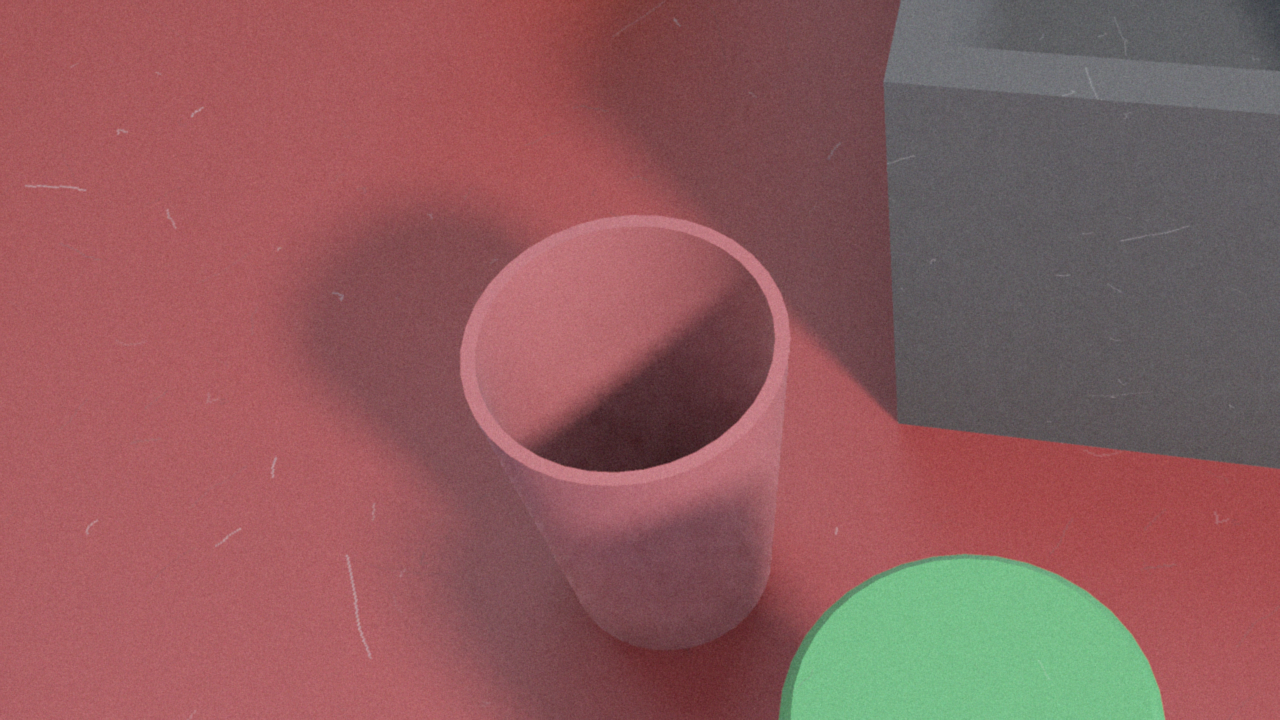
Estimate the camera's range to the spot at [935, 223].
0.441m
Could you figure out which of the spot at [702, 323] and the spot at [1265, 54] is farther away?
the spot at [1265, 54]
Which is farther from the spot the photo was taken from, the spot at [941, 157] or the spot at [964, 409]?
the spot at [964, 409]
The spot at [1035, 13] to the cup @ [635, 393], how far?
0.177m
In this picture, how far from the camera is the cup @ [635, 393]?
0.477m
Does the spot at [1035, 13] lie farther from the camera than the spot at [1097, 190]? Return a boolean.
true
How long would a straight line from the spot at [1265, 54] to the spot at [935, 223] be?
0.162m
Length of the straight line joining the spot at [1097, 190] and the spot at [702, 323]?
0.089m
